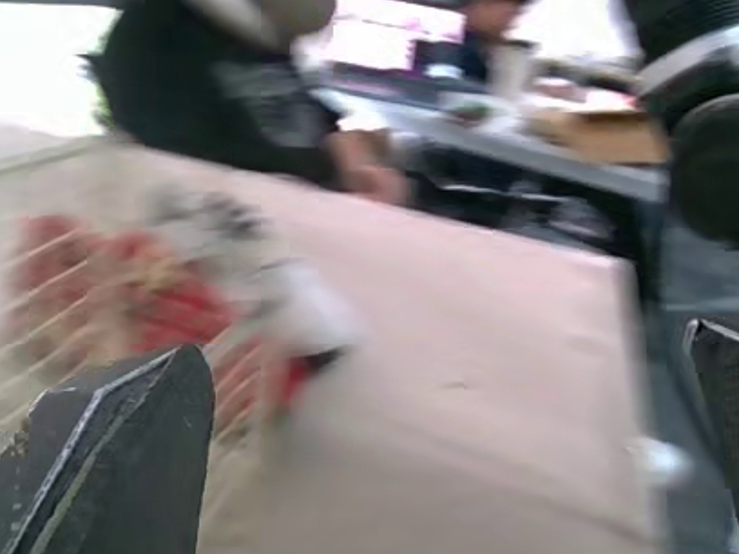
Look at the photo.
the spot at <725, 80> depth estimate = 29.9 centimeters
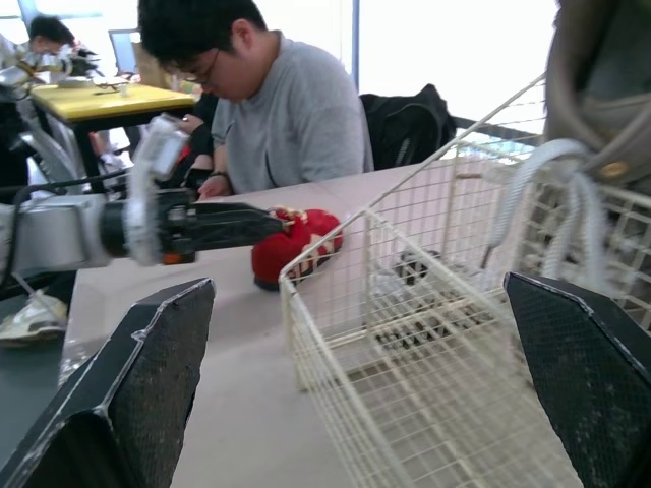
the spot at <144, 433> depth estimate = 6.6 centimeters
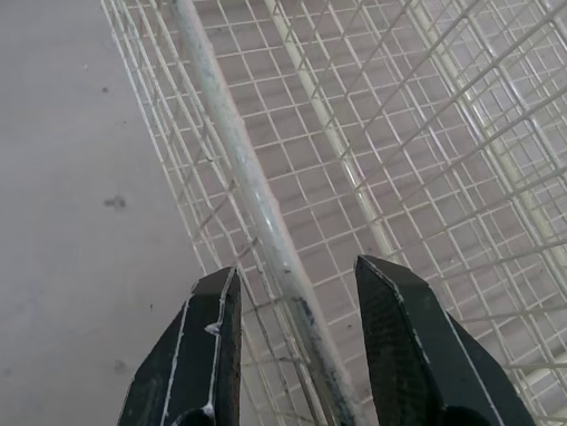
the spot at <5, 407> depth estimate = 13.5 centimeters
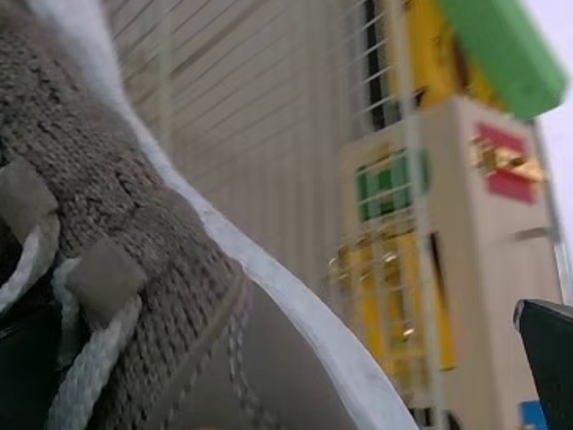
the spot at <515, 419> depth estimate = 42.4 centimeters
